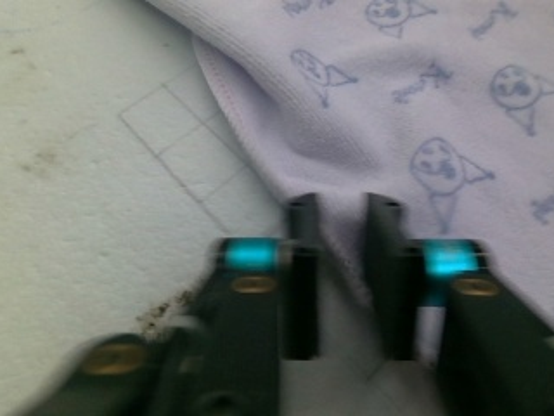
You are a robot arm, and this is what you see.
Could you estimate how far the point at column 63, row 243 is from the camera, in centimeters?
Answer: 11.8 centimeters
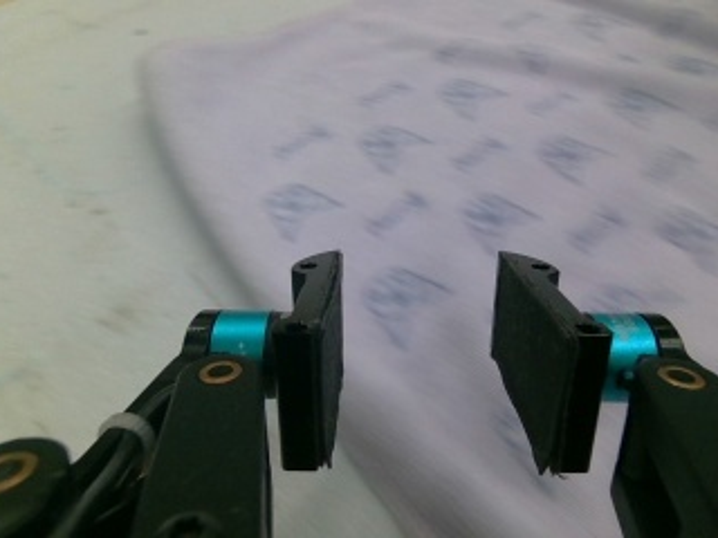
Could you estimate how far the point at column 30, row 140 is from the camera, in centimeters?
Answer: 23.2 centimeters
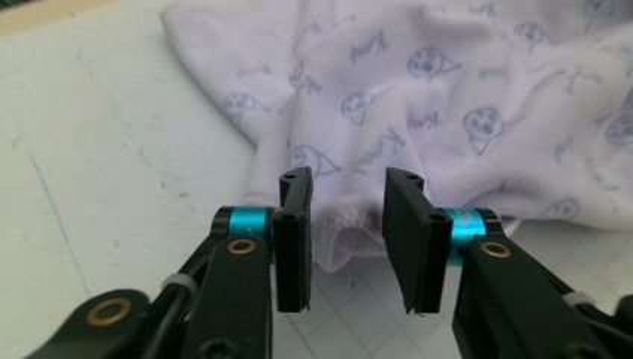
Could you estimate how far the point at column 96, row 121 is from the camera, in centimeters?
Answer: 21.1 centimeters
